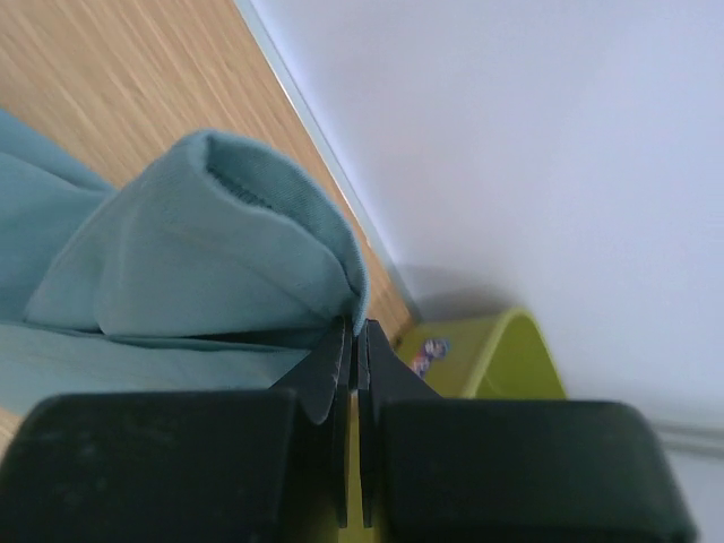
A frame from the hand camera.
nearer the camera, the spot at pixel 692,127 or the spot at pixel 213,319 = spot at pixel 213,319
farther from viewpoint the spot at pixel 141,218 vs the spot at pixel 258,102 = spot at pixel 258,102
the spot at pixel 493,109 camera range (inches) = 17.3
the spot at pixel 287,287 depth estimate (inches) = 6.0
